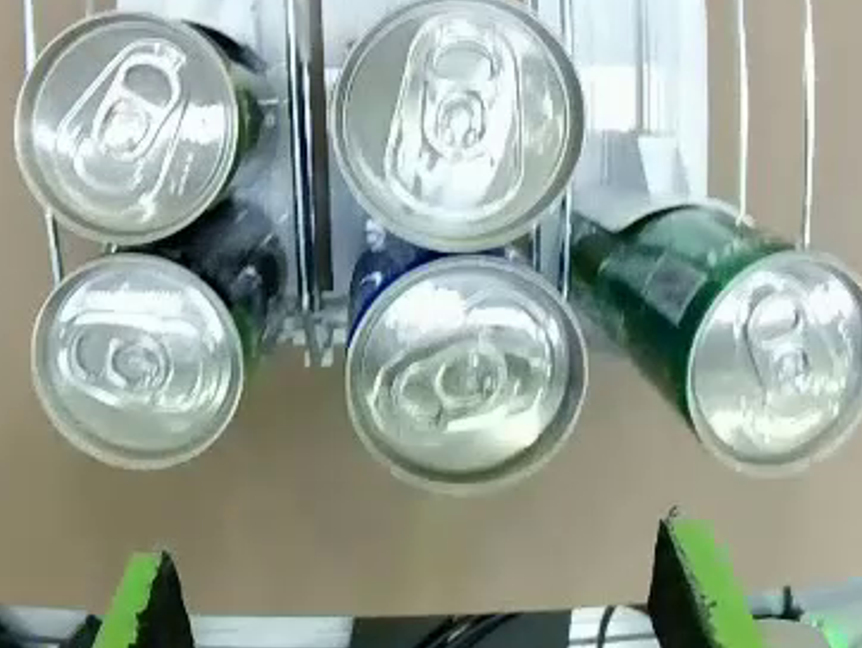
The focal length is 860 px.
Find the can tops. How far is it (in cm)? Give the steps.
Location: (465, 372)
Endpoints: (345, 382), (585, 362)
Span in the image = √((585 − 345)² + (382 − 362)²) = 241 px
True span ≈ 5.1 cm
Distance = focal length × true span ÷ span in the image = 860 × 5.1 ÷ 241 = 18.2 cm
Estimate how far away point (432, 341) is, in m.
0.18
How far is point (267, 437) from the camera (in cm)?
33.8
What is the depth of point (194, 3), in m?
0.29
